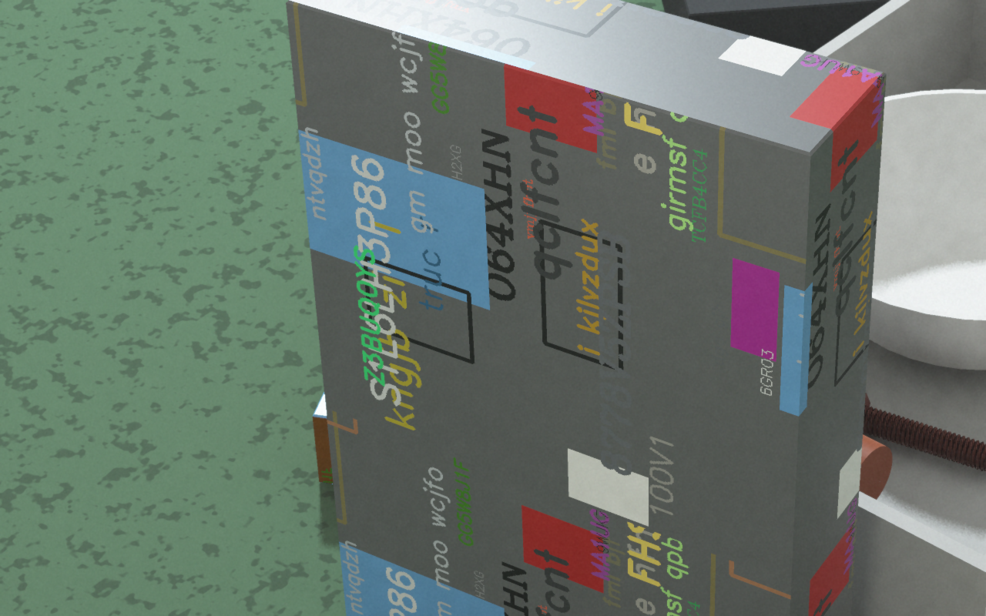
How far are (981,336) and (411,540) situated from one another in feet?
0.868

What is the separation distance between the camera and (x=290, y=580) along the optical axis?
101.7 cm

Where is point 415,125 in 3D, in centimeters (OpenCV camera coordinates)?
(-2.5, -5.9, 81.6)

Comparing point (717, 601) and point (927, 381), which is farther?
point (927, 381)

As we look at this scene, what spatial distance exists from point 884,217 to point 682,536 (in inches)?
14.12

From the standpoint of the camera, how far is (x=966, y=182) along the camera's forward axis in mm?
1177

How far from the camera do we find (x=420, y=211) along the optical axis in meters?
0.837

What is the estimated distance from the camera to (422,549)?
933mm

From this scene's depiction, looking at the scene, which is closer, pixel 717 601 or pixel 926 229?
pixel 717 601

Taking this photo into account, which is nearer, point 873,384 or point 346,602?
point 346,602

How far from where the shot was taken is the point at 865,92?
761 millimetres

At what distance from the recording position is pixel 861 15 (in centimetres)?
127.4

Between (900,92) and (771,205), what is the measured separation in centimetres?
51.3

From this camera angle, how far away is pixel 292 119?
1293mm

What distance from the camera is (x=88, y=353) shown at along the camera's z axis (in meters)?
1.142

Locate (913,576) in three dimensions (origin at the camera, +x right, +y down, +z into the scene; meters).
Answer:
(0.153, 0.098, 0.926)

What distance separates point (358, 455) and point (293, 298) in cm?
25.7
